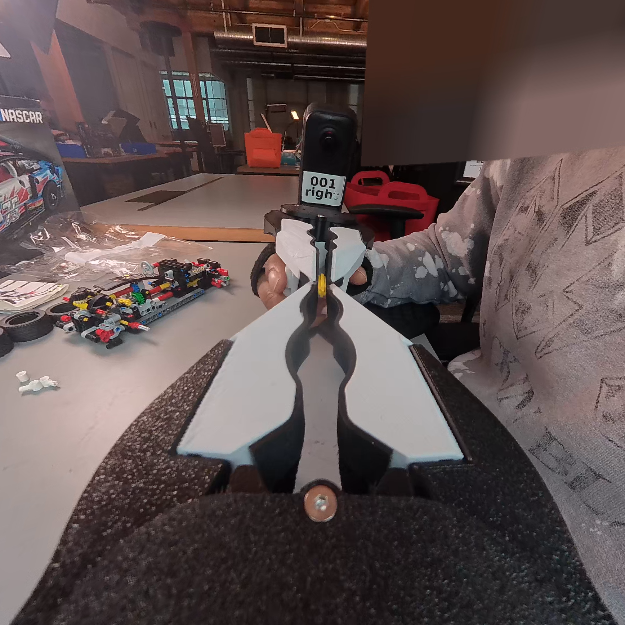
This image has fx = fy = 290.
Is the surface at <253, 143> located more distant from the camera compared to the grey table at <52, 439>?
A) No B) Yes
B)
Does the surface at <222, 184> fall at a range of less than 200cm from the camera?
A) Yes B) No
A)
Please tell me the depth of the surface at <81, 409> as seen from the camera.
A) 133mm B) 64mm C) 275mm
C)
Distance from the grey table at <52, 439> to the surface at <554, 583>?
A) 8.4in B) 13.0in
B)
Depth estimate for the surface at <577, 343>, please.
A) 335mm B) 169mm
B)
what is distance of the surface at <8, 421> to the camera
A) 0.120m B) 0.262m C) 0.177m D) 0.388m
B)
